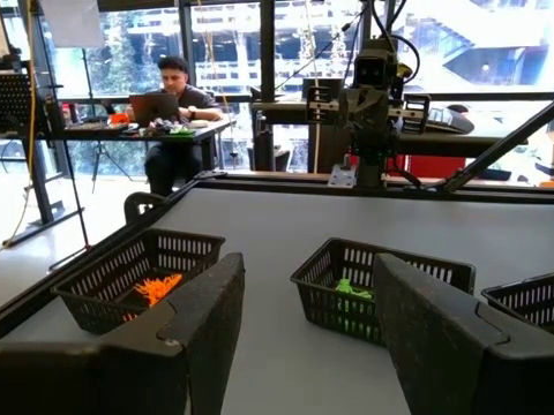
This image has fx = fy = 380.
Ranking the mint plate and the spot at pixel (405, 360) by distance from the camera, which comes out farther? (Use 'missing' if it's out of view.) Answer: missing
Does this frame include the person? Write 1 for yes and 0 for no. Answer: 1
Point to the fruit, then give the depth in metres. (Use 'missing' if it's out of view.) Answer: missing
